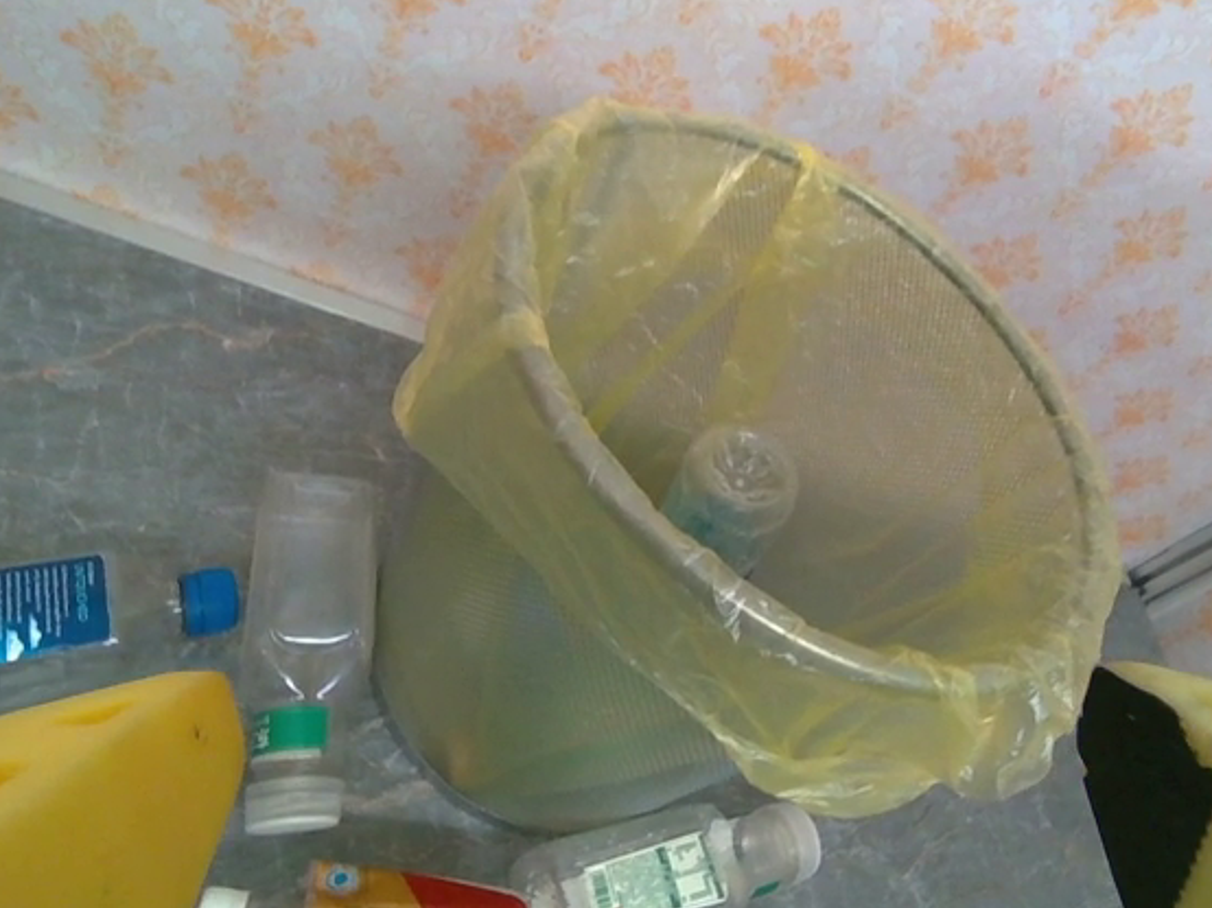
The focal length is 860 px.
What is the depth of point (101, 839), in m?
0.074
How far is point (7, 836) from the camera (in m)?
0.064
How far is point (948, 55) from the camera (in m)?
0.498
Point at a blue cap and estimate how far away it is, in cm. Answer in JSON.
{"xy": [208, 589], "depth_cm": 39.9}
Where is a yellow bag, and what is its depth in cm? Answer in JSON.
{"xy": [670, 276], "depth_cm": 42.9}
